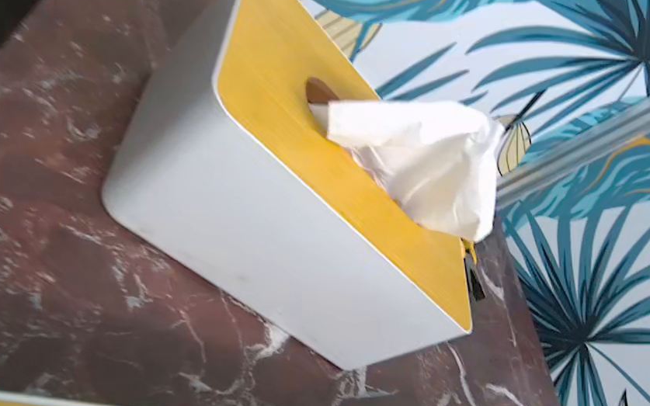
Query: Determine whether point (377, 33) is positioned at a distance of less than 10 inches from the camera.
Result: No
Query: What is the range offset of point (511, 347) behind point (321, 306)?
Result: About 13.7 inches.
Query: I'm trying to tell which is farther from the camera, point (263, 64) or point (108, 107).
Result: It would be point (108, 107).
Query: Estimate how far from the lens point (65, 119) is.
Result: Roughly 10.5 inches.
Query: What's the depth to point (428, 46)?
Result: Somewhere near 25.3 inches.
